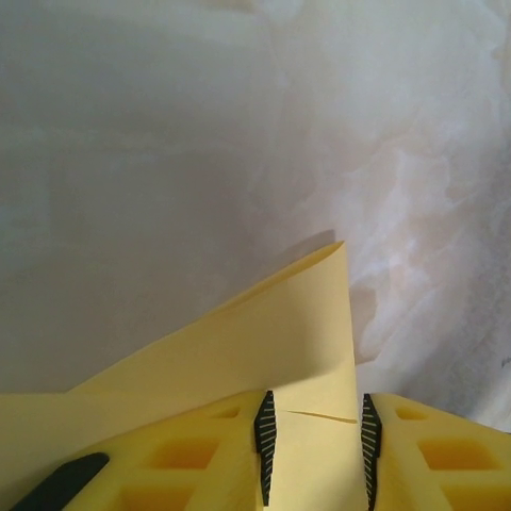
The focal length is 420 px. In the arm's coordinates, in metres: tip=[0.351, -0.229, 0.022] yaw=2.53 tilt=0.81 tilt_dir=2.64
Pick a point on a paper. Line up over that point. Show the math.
Paper: pixel (269, 331)
Spot straight below the gripper: (291, 394)
Offset right in the image ~ -0.005 m
Offset up in the image ~ 0.020 m
Image right, in the arm's axes = (cos(yaw), sin(yaw)) = (cos(2.53), sin(2.53)) = (-0.819, 0.574)
Image up, in the arm's axes = (-sin(yaw), cos(yaw)) = (-0.574, -0.819)
Move = offset right * image right + offset up * image up = -0.005 * (-0.819, 0.574) + 0.020 * (-0.574, -0.819) = (-0.007, -0.019) m
Target = tip + move = (0.351, -0.229) + (-0.007, -0.019) = (0.344, -0.248) m
Length of the move = sqrt((-0.007)**2 + (-0.019)**2) = 0.02025 m
Lined up before the move (within 0.02 m)? 0.02025 >= 0.02, so no
